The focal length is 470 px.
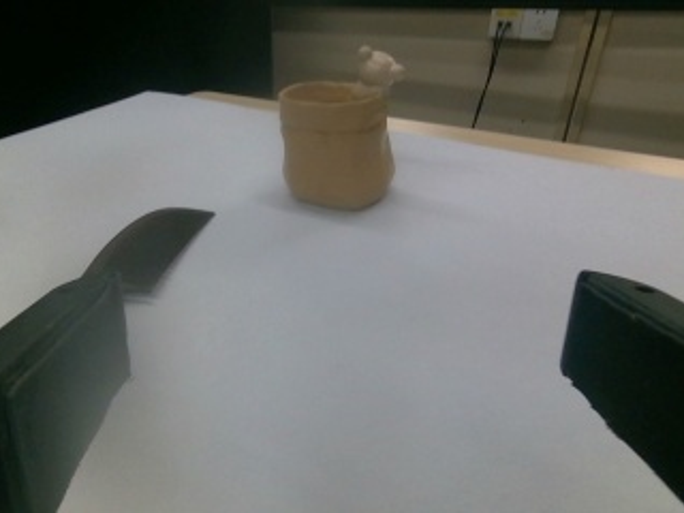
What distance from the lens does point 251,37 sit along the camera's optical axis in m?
1.482

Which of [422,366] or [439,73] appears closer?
[422,366]

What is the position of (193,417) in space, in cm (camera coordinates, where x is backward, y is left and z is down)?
(-19.4, 6.4, 6.9)

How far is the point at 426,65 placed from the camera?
153.3cm

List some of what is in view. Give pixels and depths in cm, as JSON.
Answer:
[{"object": "comb", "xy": [150, 246], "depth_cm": 29.8}, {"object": "pot", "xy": [336, 146], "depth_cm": 31.8}]

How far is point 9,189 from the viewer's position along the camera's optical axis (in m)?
0.392

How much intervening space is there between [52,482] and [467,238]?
280 mm

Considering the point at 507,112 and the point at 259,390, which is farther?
the point at 507,112

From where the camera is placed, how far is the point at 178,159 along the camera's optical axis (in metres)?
0.439

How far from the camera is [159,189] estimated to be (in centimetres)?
38.2

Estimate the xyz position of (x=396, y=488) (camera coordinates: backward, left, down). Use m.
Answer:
(-0.171, -0.019, 0.084)

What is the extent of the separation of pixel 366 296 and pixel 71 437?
8.00 inches

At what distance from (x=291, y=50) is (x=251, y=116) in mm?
1362

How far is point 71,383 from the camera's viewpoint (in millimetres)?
67

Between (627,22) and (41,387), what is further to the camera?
(627,22)

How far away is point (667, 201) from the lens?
34.6 cm

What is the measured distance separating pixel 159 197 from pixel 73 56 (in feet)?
3.851

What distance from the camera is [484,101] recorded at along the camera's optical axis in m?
1.503
